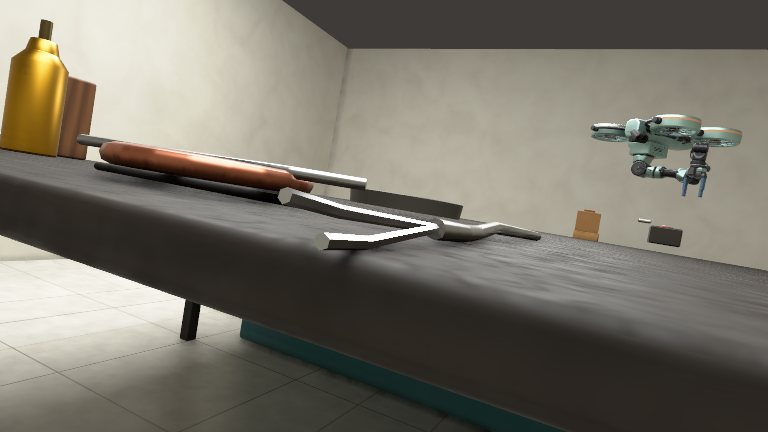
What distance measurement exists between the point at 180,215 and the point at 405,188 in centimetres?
539.4

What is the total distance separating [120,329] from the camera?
84.72 inches

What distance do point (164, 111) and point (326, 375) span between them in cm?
288.9

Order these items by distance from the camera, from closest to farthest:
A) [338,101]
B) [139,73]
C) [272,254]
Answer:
1. [272,254]
2. [139,73]
3. [338,101]

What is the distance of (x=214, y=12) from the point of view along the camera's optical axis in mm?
4141

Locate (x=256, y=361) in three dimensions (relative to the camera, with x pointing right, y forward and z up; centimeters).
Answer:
(-56.2, 204.2, -64.2)

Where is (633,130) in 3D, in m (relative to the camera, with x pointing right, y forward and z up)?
(1.516, 2.812, 0.520)

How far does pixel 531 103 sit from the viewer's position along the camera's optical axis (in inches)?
198.33

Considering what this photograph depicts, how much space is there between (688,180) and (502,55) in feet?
10.50

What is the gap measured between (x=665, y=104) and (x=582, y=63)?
2.954 ft

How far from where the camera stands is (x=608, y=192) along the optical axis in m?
4.67

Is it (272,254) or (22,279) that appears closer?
(272,254)

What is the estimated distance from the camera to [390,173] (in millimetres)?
5749

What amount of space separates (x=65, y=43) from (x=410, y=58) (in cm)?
365.8

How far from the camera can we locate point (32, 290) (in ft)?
8.22

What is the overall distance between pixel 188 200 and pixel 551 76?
517.3 centimetres

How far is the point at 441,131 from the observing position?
17.976ft

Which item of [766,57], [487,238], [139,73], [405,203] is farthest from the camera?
[766,57]

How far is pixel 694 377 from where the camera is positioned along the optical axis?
156 mm

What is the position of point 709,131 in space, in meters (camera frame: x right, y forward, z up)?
(1.882, 2.675, 0.488)

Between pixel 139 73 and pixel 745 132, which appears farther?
pixel 745 132

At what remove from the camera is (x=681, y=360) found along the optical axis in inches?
6.25

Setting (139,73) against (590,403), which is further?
(139,73)
